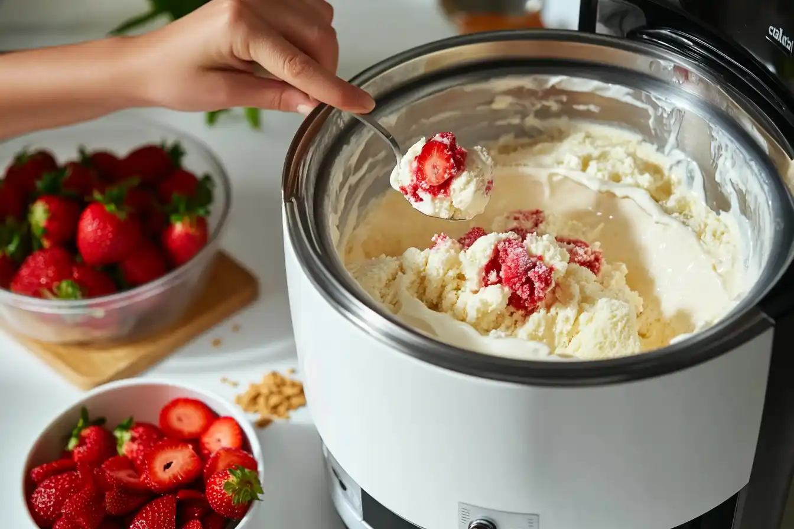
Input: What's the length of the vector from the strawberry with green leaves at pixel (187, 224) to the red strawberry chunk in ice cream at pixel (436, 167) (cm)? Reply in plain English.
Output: As the crow flies, the strawberry with green leaves at pixel (187, 224) to the red strawberry chunk in ice cream at pixel (436, 167) is 20.9 cm.
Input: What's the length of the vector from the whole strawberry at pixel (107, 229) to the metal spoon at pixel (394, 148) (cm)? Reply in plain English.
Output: As the crow flies, the whole strawberry at pixel (107, 229) to the metal spoon at pixel (394, 148) is 19.7 cm.
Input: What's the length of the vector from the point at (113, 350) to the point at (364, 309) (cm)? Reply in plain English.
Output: As the crow flies, the point at (113, 350) to the point at (364, 309) is 26.3 cm.
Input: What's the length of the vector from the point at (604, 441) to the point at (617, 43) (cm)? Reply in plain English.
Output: As the crow flies, the point at (604, 441) to the point at (617, 43) is 20.3 cm.
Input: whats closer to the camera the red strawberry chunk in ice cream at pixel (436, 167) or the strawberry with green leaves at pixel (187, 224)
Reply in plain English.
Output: Between the red strawberry chunk in ice cream at pixel (436, 167) and the strawberry with green leaves at pixel (187, 224), the one that comes first in depth is the red strawberry chunk in ice cream.
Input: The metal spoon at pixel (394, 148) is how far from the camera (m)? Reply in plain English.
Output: The metal spoon at pixel (394, 148) sits 0.624 m from the camera.
